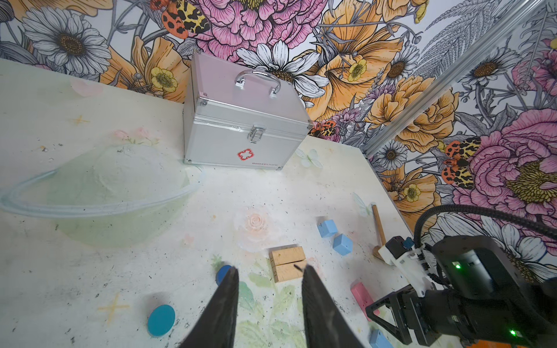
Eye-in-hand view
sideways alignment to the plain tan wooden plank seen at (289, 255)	38mm to the right
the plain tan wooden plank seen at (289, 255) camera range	387mm
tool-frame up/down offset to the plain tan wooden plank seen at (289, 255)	232mm down
